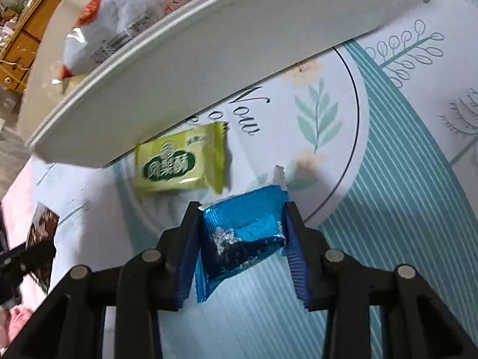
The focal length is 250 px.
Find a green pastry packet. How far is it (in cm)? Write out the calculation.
Location: (187, 159)
Edges: (180, 132), (180, 189)
Apparent span = 189 − 132 = 57 px
Real span ≈ 4.1 cm
Distance from the camera = focal length × real span ÷ apparent span = 250 × 4.1 ÷ 57 = 18.0 cm
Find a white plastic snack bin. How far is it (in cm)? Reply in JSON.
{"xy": [273, 18], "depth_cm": 13.0}
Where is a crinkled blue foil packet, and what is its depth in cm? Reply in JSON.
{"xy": [241, 231], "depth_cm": 10.3}
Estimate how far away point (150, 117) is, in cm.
18.0
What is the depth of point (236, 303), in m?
0.141
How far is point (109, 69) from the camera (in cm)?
12.2
